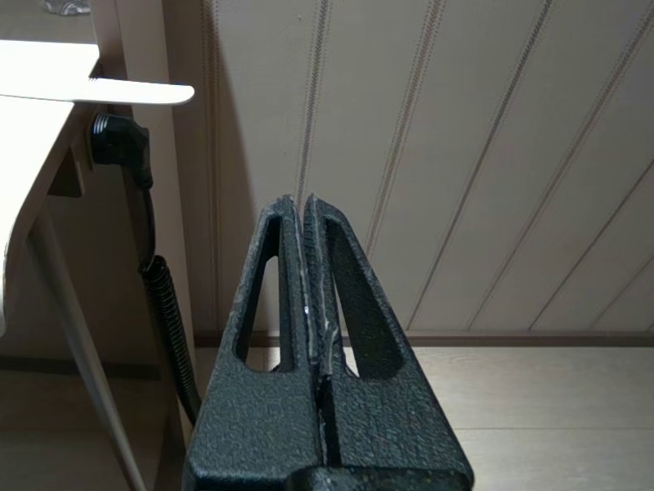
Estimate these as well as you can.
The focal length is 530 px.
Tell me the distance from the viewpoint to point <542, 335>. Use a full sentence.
The distance between the camera and point <542, 335> comes out to 1.284 m.

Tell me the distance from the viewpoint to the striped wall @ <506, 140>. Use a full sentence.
The distance between the camera and the striped wall @ <506, 140> comes out to 0.808 m.

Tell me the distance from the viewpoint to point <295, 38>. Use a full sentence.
The distance between the camera and point <295, 38> comes out to 0.631 m.

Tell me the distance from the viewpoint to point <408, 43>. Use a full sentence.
The distance between the camera and point <408, 43> comes out to 0.662 m.

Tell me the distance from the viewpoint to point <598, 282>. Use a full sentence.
The distance between the camera and point <598, 282> comes out to 1.138 m.

